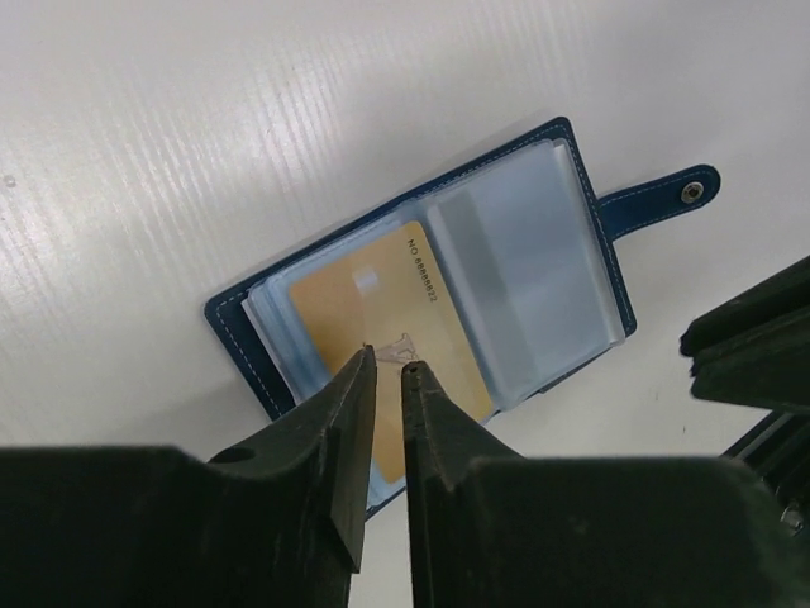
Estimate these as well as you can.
If a robot told to pick up whichever of the snap @ (x=690, y=191) or the tan-gold card @ (x=355, y=304) is on the left grabbed the wrong one, which did it grab? the snap
If you subtract the horizontal image position of the snap @ (x=690, y=191) from that of the tan-gold card @ (x=355, y=304), measured from the left edge, is the result positive? no
A horizontal line sweeps down the photo from the top edge. Which of the snap @ (x=690, y=191) or the tan-gold card @ (x=355, y=304) does it touch first? the snap
